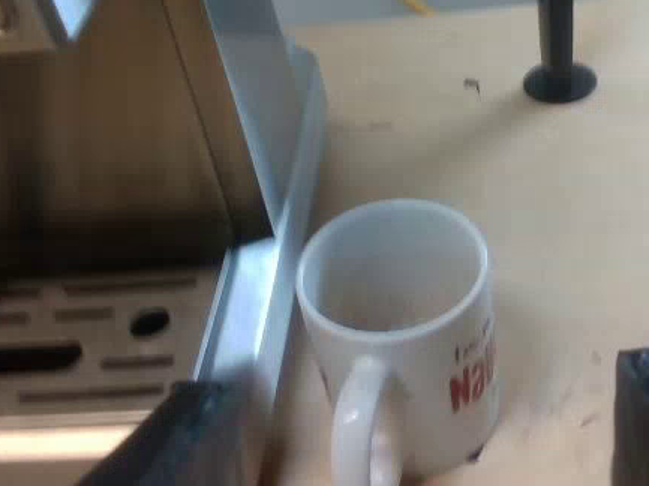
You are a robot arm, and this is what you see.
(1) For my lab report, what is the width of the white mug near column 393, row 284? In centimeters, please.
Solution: About 7 centimeters
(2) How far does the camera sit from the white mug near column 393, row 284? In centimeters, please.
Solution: About 43 centimeters
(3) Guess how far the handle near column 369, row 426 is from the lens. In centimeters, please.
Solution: About 34 centimeters
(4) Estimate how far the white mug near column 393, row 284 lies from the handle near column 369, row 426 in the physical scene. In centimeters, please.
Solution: About 10 centimeters
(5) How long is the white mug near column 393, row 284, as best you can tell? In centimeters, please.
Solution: About 12 centimeters
